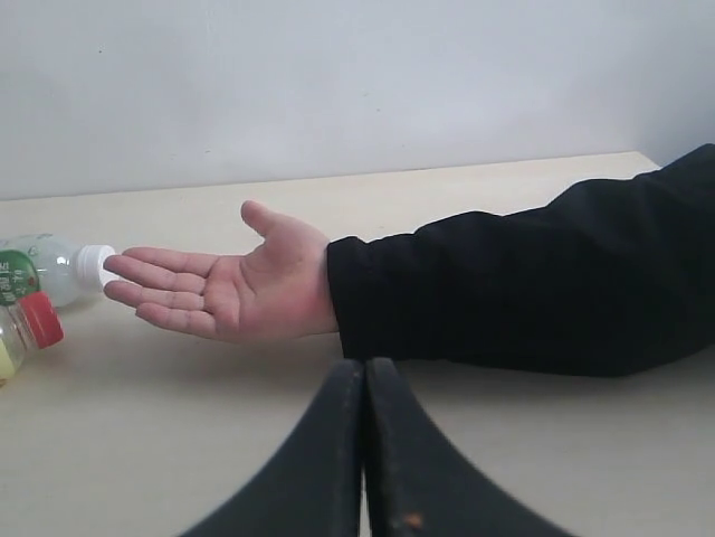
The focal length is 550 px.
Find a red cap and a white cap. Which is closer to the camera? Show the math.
Red cap: at (43, 319), depth ≈ 39.4 cm
White cap: at (91, 273), depth ≈ 44.5 cm
Compare the depths: 39.4 < 44.5
Closer to the camera: red cap
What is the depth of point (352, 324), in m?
0.345
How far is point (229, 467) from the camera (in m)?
0.326
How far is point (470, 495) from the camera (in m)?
0.069
